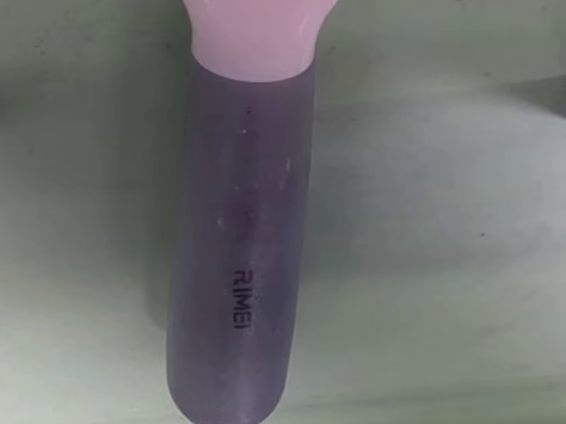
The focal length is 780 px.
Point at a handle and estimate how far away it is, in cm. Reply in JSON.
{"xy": [245, 115], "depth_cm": 10.7}
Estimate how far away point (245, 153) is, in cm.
11.0
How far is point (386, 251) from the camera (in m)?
0.15
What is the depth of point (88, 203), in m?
0.14
